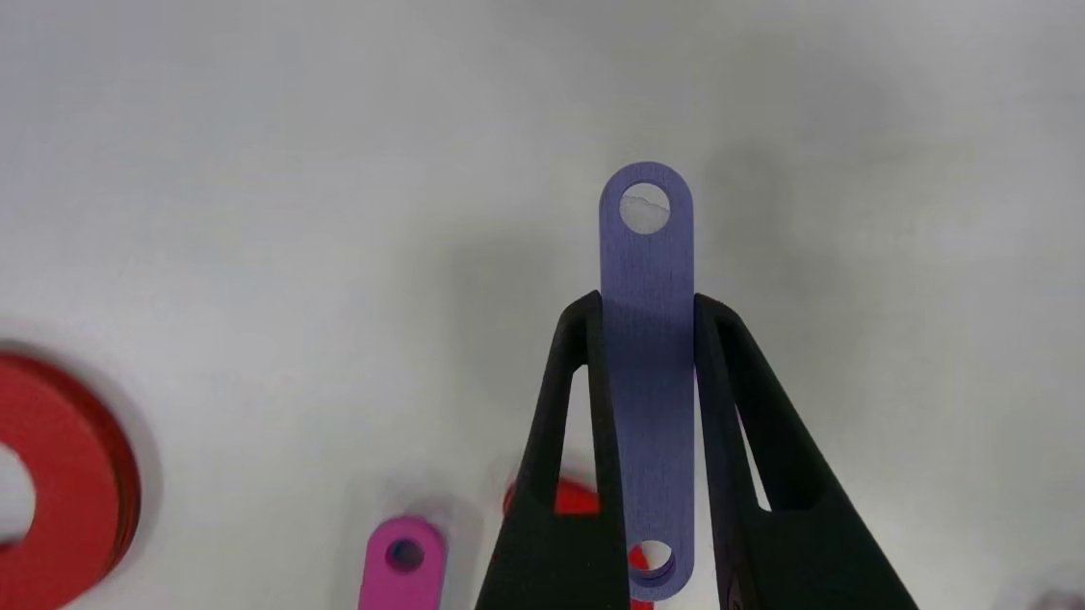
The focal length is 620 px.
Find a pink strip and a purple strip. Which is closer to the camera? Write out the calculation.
Pink strip: pixel (403, 564), depth ≈ 16.2 cm
Purple strip: pixel (643, 261), depth ≈ 12.4 cm
Compare the depths: 12.4 < 16.2
Closer: purple strip
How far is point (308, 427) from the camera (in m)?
0.162
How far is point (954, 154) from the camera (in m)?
0.159
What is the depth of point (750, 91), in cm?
15.6
